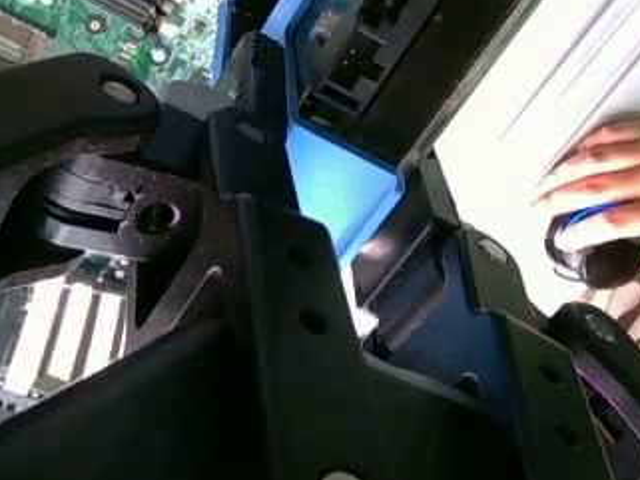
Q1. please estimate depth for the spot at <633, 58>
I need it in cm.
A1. ~48.4 cm

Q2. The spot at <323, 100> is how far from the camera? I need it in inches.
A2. ~5.6 in

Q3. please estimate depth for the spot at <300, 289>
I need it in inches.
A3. ~3.4 in

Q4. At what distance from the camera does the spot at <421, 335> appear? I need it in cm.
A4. ~12.3 cm

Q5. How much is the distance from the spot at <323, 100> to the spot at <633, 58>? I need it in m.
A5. ~0.402 m

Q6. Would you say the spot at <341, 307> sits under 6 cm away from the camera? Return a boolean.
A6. false

